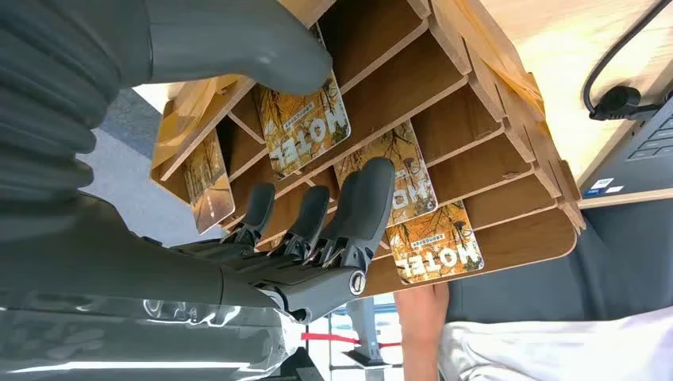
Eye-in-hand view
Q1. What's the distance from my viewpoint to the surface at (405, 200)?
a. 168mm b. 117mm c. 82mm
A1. a.

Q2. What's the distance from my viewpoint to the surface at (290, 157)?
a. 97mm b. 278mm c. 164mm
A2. c.

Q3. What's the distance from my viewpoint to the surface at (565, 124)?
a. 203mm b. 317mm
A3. b.

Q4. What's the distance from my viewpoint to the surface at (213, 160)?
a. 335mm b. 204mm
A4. b.

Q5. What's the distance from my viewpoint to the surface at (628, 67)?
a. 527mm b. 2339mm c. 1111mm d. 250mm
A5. d.

